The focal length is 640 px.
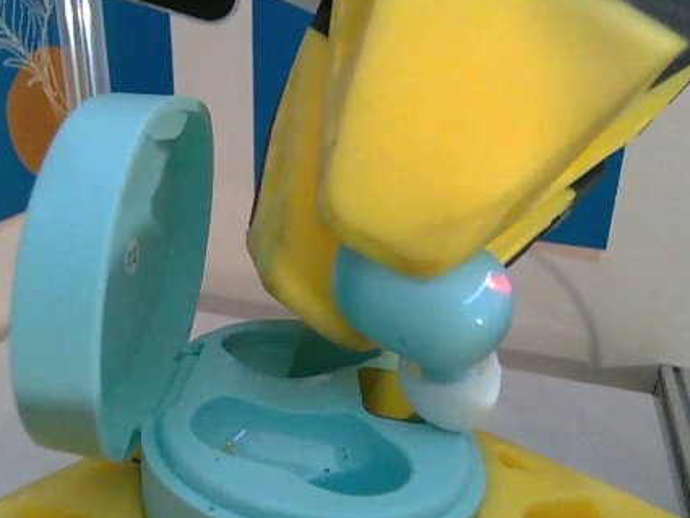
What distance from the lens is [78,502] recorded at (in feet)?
0.225

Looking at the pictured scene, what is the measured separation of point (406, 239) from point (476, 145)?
0.012 m

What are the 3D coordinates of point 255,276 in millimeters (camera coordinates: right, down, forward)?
(-121, 24, 860)

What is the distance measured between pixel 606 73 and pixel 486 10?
0.013 m

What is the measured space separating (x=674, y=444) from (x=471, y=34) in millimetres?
641

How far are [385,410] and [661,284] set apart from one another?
70.4 centimetres

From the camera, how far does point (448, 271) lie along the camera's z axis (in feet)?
0.224

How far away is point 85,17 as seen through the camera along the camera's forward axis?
30.49 inches

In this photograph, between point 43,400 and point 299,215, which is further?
point 299,215

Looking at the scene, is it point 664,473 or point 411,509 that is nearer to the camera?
point 411,509

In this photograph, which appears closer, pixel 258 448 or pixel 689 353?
pixel 258 448

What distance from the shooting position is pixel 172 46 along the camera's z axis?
2.541 feet

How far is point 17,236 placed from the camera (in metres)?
0.756

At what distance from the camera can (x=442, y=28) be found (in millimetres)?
65

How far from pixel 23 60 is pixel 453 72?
0.800 meters

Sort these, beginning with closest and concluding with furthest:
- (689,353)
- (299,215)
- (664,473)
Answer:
1. (299,215)
2. (664,473)
3. (689,353)

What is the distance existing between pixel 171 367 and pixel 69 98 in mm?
830

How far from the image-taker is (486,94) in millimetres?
65

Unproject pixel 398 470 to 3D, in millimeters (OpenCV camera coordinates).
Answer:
(6, 23, 70)

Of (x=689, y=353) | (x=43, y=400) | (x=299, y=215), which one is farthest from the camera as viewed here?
(x=689, y=353)

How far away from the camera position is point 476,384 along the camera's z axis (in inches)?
2.97

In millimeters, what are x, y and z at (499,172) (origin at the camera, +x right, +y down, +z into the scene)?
(15, -9, 65)

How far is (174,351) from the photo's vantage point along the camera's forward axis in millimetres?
88
